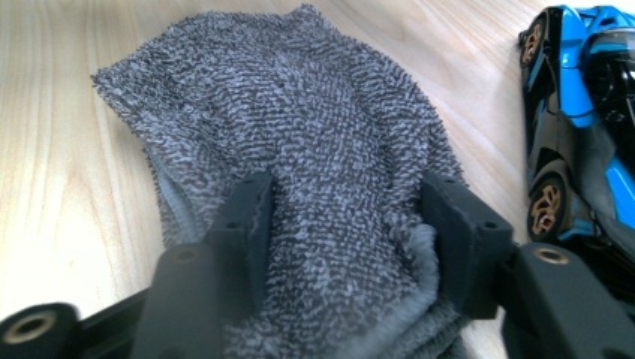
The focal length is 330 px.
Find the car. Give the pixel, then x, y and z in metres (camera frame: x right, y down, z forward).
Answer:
[581, 112], at (0.087, -0.022, 0.107)

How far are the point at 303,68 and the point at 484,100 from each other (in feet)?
0.27

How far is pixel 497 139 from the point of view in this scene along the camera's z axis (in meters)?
0.13

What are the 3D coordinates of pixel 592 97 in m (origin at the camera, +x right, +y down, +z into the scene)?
(0.093, -0.027, 0.109)

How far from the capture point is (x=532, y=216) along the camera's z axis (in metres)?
0.11

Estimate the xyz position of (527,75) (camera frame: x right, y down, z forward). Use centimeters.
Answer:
(9.4, -4.6, 14.4)

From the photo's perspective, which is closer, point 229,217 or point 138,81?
point 229,217

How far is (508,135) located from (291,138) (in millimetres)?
92

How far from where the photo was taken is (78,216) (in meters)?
0.12

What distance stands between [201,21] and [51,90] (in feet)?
0.29

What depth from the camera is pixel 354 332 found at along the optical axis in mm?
76

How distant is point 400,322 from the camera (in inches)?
3.06

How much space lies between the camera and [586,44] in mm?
127

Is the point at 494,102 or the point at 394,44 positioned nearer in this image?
the point at 494,102

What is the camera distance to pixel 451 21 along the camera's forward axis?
0.591 ft

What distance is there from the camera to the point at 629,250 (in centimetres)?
7.6

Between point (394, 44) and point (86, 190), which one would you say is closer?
point (86, 190)

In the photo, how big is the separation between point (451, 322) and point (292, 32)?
14.3 centimetres
